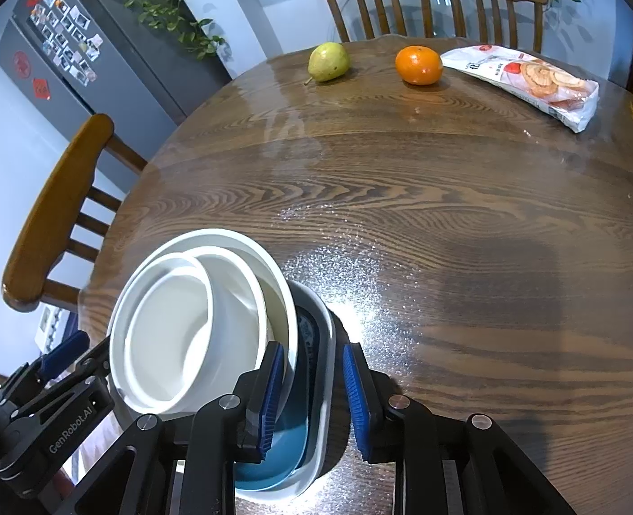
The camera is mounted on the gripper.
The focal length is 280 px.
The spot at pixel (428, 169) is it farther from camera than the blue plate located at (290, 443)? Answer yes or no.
yes
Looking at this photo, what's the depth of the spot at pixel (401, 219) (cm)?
20.4 centimeters
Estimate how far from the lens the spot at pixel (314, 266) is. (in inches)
8.2 inches
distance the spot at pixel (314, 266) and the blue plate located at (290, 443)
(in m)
0.124 meters
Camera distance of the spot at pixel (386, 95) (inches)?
11.4 inches
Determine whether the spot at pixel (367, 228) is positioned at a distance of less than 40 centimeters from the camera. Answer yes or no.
yes
